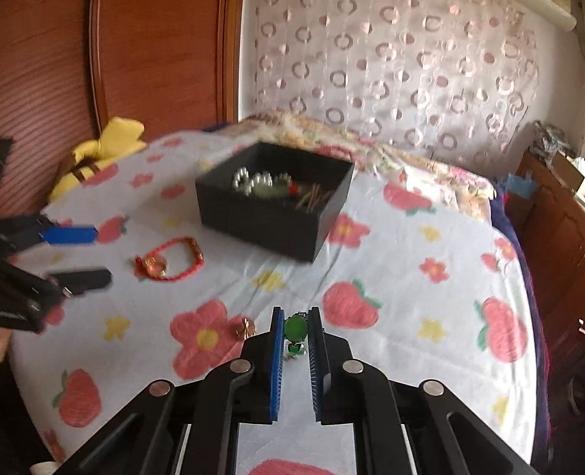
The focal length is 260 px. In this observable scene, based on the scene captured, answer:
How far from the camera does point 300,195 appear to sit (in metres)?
0.28

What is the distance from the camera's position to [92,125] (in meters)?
0.65

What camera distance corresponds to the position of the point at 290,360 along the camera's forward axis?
0.549ft

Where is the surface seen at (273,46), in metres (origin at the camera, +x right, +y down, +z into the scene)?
(-0.166, -1.602, 1.740)

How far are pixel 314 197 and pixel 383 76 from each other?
6.151 ft

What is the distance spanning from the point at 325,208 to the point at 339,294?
0.240ft

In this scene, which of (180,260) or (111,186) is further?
(111,186)

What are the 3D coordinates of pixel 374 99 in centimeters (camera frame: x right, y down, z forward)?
(62.7, -107.1, 173.5)

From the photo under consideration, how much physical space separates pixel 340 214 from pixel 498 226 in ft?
3.08

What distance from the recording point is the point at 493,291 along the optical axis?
8.80 inches

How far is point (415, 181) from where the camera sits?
0.97 m

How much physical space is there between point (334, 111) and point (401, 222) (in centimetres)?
192.2

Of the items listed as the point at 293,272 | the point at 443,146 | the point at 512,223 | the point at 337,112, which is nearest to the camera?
the point at 293,272

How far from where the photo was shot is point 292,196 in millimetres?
273

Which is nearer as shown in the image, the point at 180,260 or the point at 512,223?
the point at 180,260

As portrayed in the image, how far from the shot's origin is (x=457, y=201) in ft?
3.00

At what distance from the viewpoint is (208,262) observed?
9.10 inches
